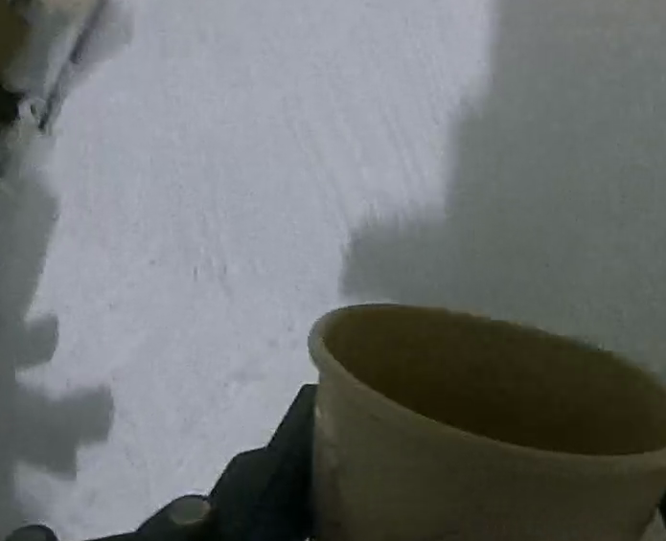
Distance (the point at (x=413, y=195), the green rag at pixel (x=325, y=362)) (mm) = no green rag in this image
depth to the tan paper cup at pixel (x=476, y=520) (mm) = 72
